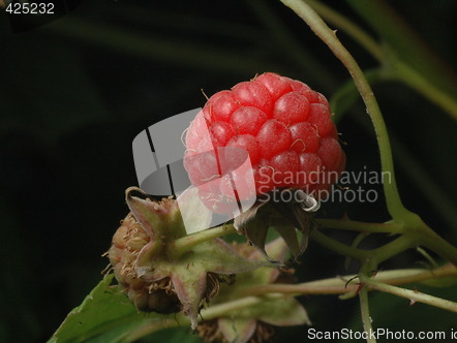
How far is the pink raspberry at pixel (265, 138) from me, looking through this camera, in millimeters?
~115 mm
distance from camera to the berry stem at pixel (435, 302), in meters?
~0.118 m
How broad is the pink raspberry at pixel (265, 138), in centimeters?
~1.6 cm
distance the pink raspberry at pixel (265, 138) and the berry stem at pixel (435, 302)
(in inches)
~1.0 in
